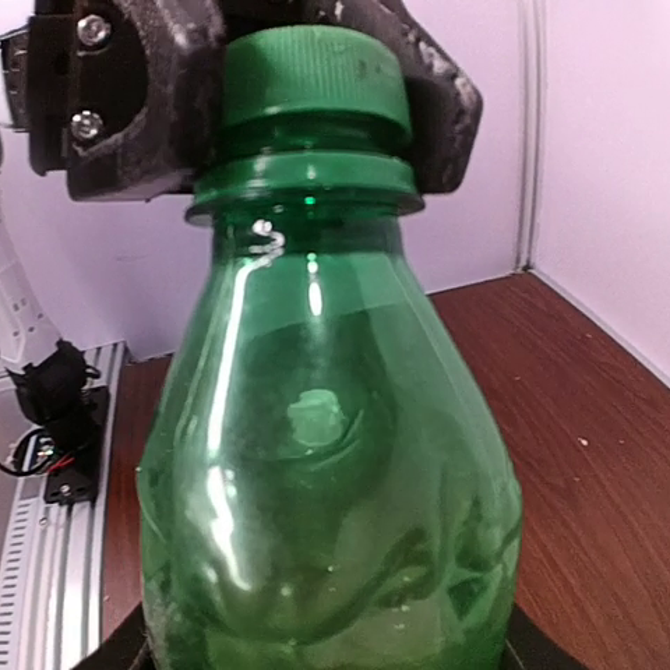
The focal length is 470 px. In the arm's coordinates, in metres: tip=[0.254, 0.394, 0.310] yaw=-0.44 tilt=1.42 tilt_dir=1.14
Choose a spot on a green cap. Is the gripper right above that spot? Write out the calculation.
Green cap: at (317, 122)
Going straight down, the gripper lands at: (324, 585)
Gap right in the image ≈ 0.008 m
Gap up in the image ≈ 0.011 m
Image right, in the arm's axes = (cos(yaw), sin(yaw)) = (cos(-0.44), sin(-0.44)) = (0.905, -0.426)
Image up, in the arm's axes = (-sin(yaw), cos(yaw)) = (0.426, 0.905)
Move = gap right * image right + gap up * image up = 0.008 * (0.905, -0.426) + 0.011 * (0.426, 0.905) = (0.012, 0.007) m
Goal = tip + move = (0.254, 0.394) + (0.012, 0.007) = (0.266, 0.401) m
Length of the move = sqrt(0.012^2 + 0.007^2) = 0.014 m
Lined up (within 0.02 m)? 0.014 < 0.02, so yes
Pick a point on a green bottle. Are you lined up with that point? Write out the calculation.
Green bottle: at (330, 494)
Going straight down, the gripper lands at: (324, 585)
Gap right in the image ≈ 0.005 m
Gap up in the image ≈ -0.015 m, ignoring height (the point only appears above the landing spot because of the viewpoint)
Image right, in the arm's axes = (cos(yaw), sin(yaw)) = (cos(-0.44), sin(-0.44)) = (0.905, -0.426)
Image up, in the arm's axes = (-sin(yaw), cos(yaw)) = (0.426, 0.905)
Move = gap right * image right + gap up * image up = 0.005 * (0.905, -0.426) + (-0.015) * (0.426, 0.905) = (-0.002, -0.016) m
Goal = tip + move = (0.254, 0.394) + (-0.002, -0.016) = (0.252, 0.378) m
Length of the move = sqrt((-0.002)^2 + (-0.016)^2) = 0.016 m
Lined up (within 0.02 m)? 0.016 < 0.02, so yes
